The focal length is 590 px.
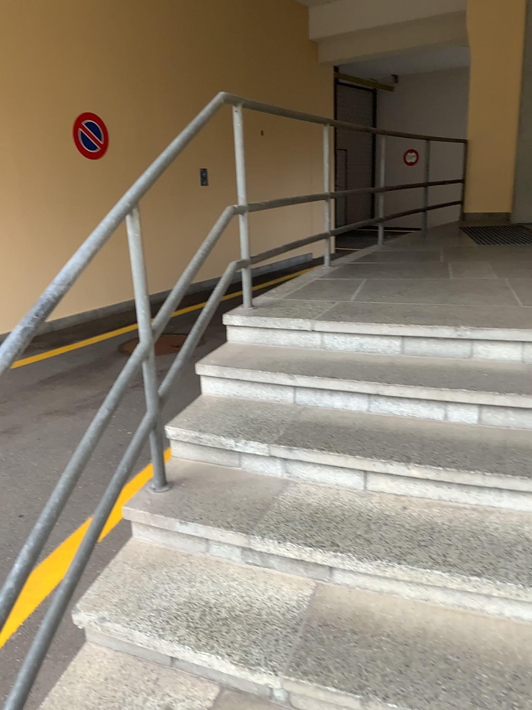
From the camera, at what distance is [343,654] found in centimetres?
151

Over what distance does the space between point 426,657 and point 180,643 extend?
641mm

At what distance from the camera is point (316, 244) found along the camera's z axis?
12.3ft

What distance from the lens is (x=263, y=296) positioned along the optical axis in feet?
9.71

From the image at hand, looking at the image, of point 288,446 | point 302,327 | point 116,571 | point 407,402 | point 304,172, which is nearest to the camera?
point 116,571

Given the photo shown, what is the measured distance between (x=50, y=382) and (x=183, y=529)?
9.79ft

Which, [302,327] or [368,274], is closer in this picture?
[302,327]

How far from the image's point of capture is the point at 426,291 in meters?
3.08

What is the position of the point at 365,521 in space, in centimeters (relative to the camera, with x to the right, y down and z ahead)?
(31, 54, 182)

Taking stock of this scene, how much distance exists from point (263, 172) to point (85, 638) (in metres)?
2.33

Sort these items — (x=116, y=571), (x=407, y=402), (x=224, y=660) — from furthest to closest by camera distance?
(x=407, y=402) > (x=116, y=571) > (x=224, y=660)

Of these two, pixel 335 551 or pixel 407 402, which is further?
pixel 407 402

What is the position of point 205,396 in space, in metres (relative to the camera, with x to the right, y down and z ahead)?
(-0.24, 0.20, 2.41)

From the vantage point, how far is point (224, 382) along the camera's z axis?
8.02 feet

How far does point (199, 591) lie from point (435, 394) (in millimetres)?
1087

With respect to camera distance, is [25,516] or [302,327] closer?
[302,327]

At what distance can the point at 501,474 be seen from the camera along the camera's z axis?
5.89 feet

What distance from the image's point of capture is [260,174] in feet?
10.1

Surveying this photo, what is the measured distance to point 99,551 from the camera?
1.88 meters

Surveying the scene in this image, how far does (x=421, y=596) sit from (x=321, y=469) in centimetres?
54

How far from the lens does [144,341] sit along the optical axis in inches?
77.4

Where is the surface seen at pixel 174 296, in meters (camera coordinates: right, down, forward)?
(-0.32, -0.18, 2.07)

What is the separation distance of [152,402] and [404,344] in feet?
3.61
